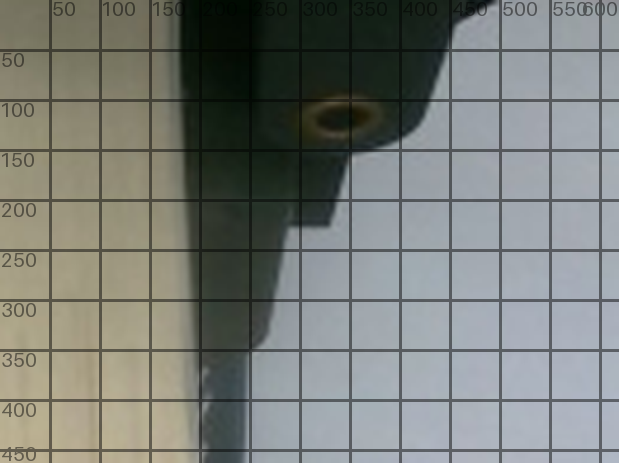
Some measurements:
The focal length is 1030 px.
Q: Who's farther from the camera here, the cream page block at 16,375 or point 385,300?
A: point 385,300
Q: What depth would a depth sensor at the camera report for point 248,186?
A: about 82 millimeters
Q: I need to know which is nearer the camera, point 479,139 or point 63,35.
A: point 63,35
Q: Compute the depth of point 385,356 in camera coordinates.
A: about 434 millimeters
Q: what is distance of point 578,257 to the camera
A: about 442 millimeters
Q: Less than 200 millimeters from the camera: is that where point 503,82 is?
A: nope
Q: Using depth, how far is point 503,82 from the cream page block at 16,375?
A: about 375 millimeters
